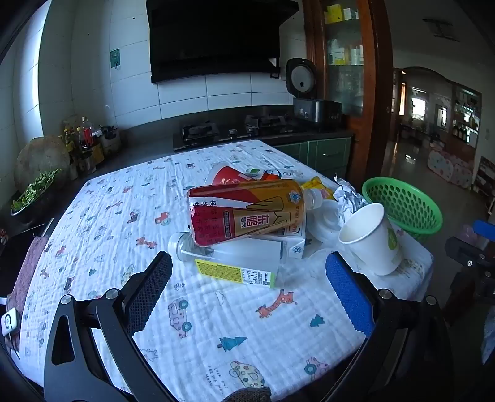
1. Would 'it's to the right of the yellow packet seen at [315, 183]' be a correct hint for locating the red paper cup in this photo? Answer in JSON.
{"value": "no"}
2. Cutting a taut straight cable from the camera to each object, which object, the plastic bottle seen at [248, 208] or the red paper cup, gets the shorter cable? Answer in JSON.
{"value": "the plastic bottle"}
3. To stop the red paper cup from being pushed sideways into the yellow packet seen at [315, 183], which side of the red paper cup should a stopper go on, right or left, as the camera sees it? Answer in JSON.
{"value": "right"}
4. Suppose a cable pulls the plastic bottle seen at [248, 208] and the red paper cup toward the lens at the same speed. Does the plastic bottle seen at [248, 208] arrive first? Answer in JSON.
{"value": "yes"}
